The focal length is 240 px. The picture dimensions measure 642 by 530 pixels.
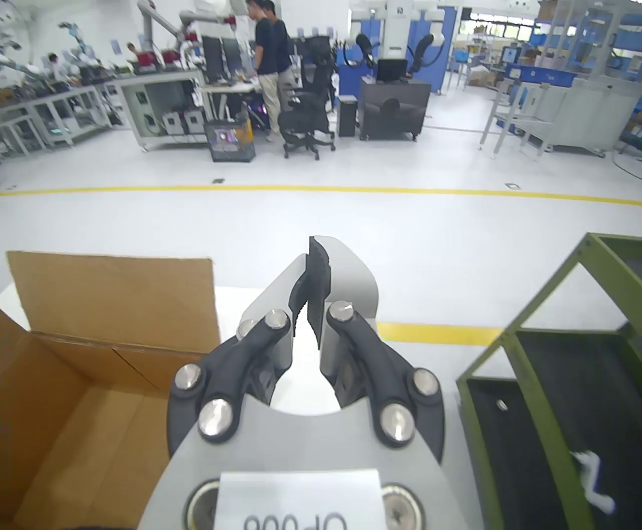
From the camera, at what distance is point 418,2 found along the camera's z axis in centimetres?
251.5

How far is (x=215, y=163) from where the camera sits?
2.74m

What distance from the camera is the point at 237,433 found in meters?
0.06

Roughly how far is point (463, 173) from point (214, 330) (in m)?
2.87

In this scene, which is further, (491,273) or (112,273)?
(491,273)

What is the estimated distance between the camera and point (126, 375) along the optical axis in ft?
1.19

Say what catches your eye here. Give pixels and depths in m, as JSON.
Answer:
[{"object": "black office chair", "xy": [306, 121], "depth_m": 2.654}, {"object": "green metal rack", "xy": [567, 330], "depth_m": 0.606}]

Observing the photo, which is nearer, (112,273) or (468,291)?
(112,273)

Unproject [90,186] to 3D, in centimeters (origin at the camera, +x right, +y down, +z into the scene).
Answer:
(-235.3, -77.5, 247.4)

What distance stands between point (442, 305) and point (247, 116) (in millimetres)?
2729

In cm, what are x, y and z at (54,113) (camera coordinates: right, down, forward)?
(-403.1, -230.8, 344.9)

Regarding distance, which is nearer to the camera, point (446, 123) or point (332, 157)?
point (332, 157)

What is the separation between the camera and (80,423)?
36.5 centimetres

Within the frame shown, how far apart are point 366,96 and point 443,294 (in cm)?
267.7

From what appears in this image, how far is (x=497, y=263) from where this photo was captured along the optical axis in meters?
1.46

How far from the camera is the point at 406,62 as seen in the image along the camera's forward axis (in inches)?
110.74

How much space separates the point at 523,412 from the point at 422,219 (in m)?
1.36

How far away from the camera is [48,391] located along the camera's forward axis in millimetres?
339
